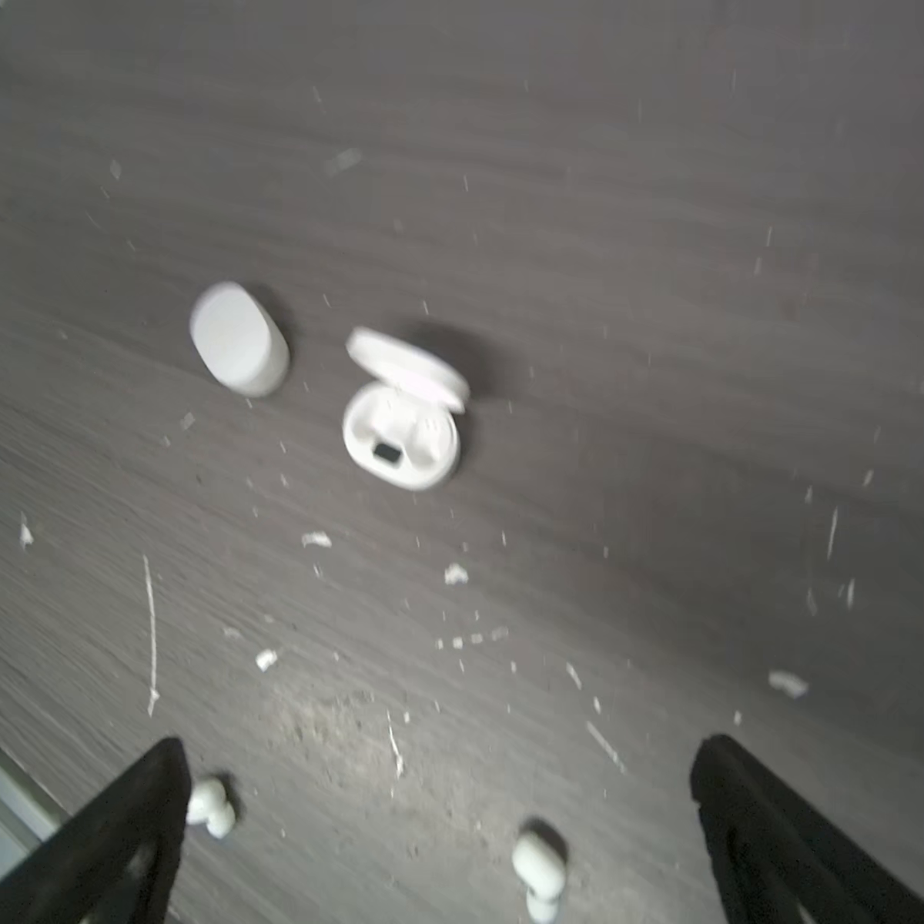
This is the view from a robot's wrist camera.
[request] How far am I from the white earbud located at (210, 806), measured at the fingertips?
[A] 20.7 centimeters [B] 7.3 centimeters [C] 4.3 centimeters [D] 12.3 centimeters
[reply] [A]
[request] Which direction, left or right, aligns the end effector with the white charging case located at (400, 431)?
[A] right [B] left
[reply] [B]
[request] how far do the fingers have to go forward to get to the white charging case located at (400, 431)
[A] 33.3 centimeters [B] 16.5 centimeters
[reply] [B]
